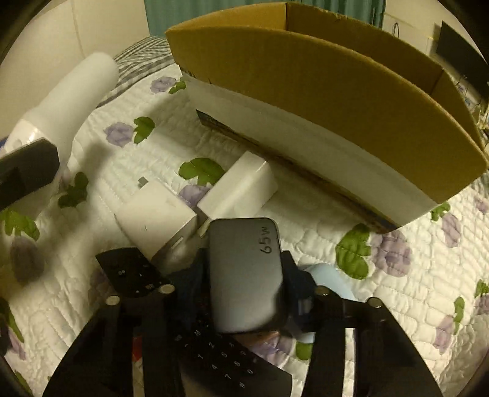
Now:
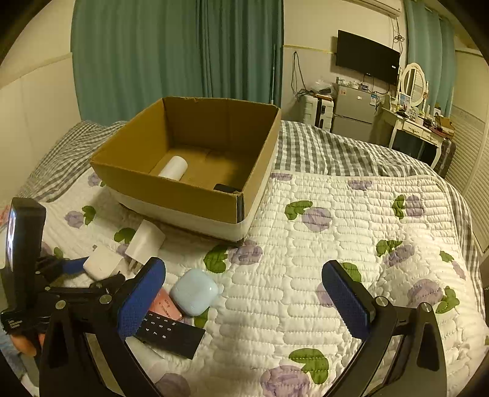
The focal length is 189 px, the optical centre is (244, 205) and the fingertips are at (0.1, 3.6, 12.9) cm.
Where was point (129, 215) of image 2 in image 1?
[211, 139]
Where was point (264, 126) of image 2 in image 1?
[427, 81]
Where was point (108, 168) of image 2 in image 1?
[206, 32]
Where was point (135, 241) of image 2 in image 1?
[225, 185]
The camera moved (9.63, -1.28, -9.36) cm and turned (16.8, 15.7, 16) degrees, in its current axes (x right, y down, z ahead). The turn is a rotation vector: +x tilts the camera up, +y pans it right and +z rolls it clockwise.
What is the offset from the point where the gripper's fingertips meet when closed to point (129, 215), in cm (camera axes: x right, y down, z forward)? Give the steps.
Same point in image 1: (211, 139)
Lens distortion: too large to triangulate
Depth ≈ 26.6 cm
Right of the camera ≈ -18.8 cm
Down from the camera ≈ 1.7 cm
Offset = (right, down, depth) - fingertips = (-18.8, 1.7, 26.6) - (0.1, 3.6, 12.9) = (-18.9, -1.9, 13.7) cm
Would closing now pinch that exact spot? no
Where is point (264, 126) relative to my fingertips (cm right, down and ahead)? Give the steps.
Same point in image 1: (427, 81)
Lens distortion: too large to triangulate
Depth ≈ 28.7 cm
Right of the camera ≈ 3.2 cm
Down from the camera ≈ -12.7 cm
Offset = (right, down, depth) - fingertips = (3.2, -12.7, 28.7) - (0.1, 3.6, 12.9) = (3.1, -16.3, 15.8) cm
Would closing now pinch that exact spot? no
